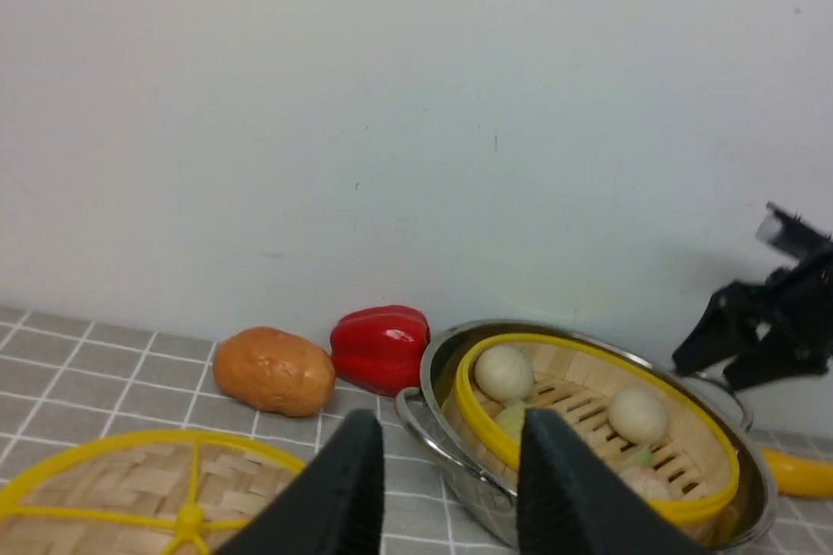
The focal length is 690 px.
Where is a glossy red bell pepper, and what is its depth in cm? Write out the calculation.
Pixel: (380, 336)
Edge pixels: (368, 389), (386, 306)
Apparent size = √((386 − 368)² + (389 − 306)²) = 85 px
Real size ≈ 7.0 cm
Distance from the camera = focal length × real size / apparent size = 690 × 7.0 / 85 = 56.8 cm
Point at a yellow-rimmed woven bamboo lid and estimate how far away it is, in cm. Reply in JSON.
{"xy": [147, 492], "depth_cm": 38.8}
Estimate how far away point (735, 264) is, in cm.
64.9
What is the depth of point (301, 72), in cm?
50.4
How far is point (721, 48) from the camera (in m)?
0.549
